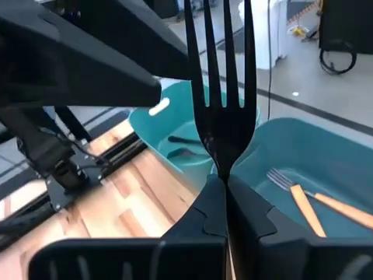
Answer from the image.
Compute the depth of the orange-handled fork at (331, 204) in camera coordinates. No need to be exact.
39 centimetres.
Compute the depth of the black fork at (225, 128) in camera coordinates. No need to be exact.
10 centimetres.
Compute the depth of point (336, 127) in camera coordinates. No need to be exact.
160 centimetres.
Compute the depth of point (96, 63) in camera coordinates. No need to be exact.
10 centimetres.
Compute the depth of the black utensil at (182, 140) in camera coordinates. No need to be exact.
64 centimetres.
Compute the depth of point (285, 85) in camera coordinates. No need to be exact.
211 centimetres.
